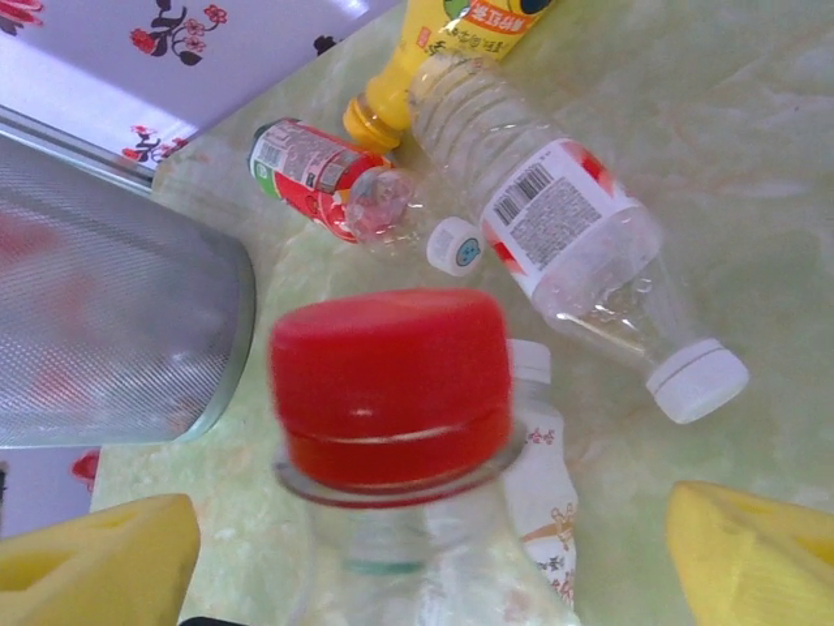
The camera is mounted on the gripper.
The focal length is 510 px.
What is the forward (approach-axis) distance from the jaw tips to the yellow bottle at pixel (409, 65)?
280 millimetres ahead.

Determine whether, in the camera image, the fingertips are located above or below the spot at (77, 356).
In the camera image, the fingertips are below the spot at (77, 356).

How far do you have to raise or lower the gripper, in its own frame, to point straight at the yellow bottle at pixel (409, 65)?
You'd move 80 millimetres up.

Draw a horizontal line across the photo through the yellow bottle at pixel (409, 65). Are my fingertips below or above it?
In the photo, the fingertips are below the yellow bottle at pixel (409, 65).

